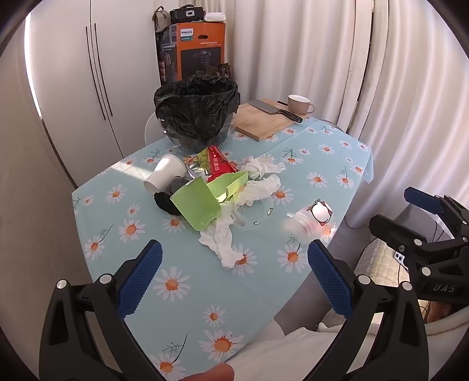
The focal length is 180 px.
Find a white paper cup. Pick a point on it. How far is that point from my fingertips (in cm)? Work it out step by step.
Where the fingertips would meet: at (233, 237), depth ≈ 13.1 cm
White paper cup: at (170, 167), depth ≈ 39.7 cm
Ahead = object depth − fingertip depth = 39.7 − 13.1 = 26.6 cm
Right of the fingertips ≈ -14.7 cm
Down from the fingertips ≈ -8.8 cm
Distance = √(ahead² + right² + down²) = √(26.6² + (-14.7)² + (-8.8)²) = 31.6 cm
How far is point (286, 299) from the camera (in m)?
0.258
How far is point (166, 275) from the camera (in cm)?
28.3
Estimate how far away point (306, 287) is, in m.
0.899
